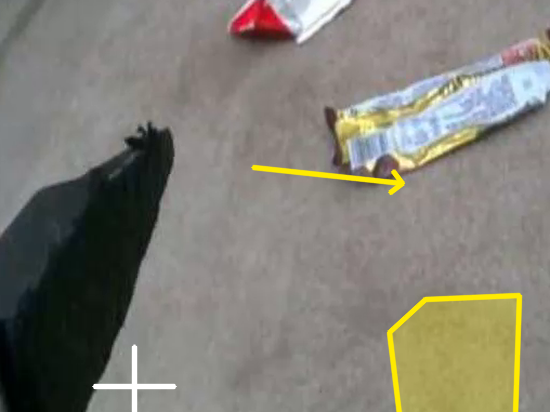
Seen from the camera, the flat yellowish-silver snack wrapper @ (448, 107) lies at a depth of 420 mm.
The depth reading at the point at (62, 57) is 739 mm.
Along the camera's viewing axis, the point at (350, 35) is 529 mm out.
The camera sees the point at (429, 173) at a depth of 404 mm.
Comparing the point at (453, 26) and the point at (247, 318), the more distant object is the point at (453, 26).
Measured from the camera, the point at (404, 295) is 363 mm away.
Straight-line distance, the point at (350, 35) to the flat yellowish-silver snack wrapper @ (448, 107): 146 mm.
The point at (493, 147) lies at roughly 391 mm from the camera.
